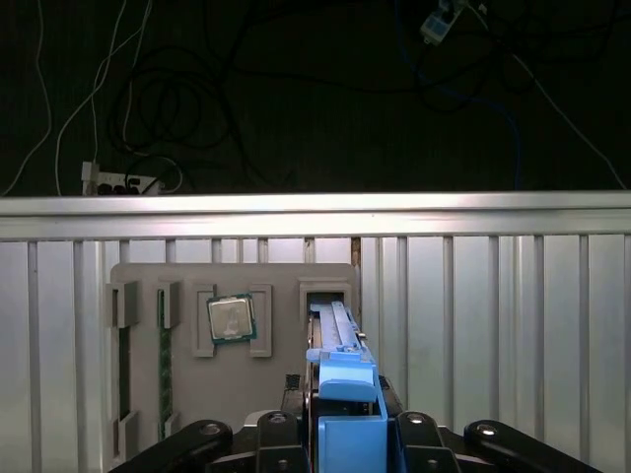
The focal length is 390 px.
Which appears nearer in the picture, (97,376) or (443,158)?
(97,376)

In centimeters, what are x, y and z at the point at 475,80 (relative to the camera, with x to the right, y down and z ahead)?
(48.8, -49.3, 117.9)

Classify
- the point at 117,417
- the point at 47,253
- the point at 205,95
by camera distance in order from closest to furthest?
the point at 117,417 → the point at 47,253 → the point at 205,95

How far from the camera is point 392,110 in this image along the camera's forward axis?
1.179 m

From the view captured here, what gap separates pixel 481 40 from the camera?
1.174m

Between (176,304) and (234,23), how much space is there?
1.114m

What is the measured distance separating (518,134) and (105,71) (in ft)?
4.178

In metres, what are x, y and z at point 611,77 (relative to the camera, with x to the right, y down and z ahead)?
(0.907, -0.504, 1.182)

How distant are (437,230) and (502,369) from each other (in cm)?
13.5

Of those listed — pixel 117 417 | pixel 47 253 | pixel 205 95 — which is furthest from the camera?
pixel 205 95

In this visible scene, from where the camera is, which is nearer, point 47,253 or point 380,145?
point 47,253

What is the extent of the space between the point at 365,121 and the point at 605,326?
0.951 meters

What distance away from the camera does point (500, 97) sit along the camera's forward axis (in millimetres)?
1182

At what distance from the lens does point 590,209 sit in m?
0.337

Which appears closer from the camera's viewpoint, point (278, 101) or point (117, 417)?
point (117, 417)

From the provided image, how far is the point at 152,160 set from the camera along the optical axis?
1.173 meters

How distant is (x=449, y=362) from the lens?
34.0cm

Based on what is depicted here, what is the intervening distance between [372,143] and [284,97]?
299mm

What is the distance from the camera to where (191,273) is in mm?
326

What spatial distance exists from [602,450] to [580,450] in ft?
0.065

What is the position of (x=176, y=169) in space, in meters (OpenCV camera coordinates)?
(-0.418, -0.217, 1.173)

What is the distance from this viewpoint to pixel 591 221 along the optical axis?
1.108ft

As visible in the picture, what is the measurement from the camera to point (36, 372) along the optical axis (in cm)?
33.5
